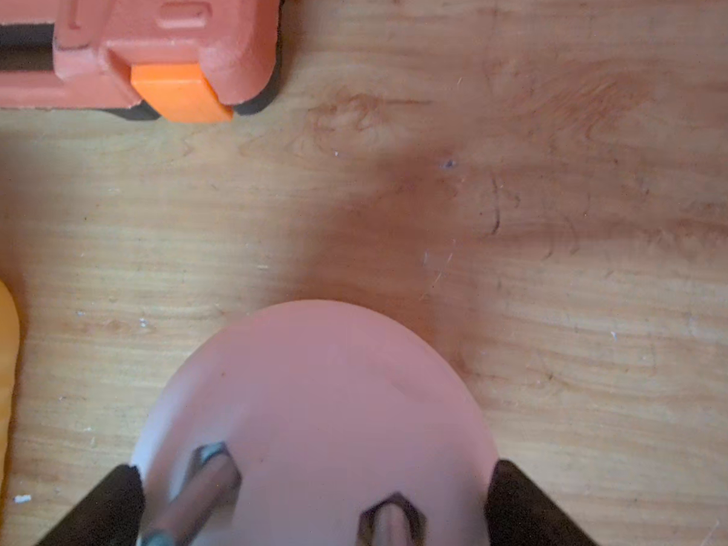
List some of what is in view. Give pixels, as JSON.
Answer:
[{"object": "protruding screws", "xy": [197, 496]}]

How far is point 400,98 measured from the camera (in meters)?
0.203

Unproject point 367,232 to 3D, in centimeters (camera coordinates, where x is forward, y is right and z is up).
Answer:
(20.2, 0.0, 1.9)

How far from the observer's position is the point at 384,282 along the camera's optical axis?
201mm

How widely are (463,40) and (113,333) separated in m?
0.228

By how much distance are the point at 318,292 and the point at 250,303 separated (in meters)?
0.036

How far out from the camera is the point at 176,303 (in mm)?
204

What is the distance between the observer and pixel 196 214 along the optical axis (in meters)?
0.205

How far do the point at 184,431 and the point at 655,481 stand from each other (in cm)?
20.3

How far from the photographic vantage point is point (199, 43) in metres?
0.147

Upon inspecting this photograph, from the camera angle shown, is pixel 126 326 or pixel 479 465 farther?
pixel 126 326

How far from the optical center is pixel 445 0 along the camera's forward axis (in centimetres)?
20.4

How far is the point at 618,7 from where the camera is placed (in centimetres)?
20.2

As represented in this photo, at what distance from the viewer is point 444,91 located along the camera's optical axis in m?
0.202

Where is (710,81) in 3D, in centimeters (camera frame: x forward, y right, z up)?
(20.0, 15.4, 8.1)

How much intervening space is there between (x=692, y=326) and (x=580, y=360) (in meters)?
0.048
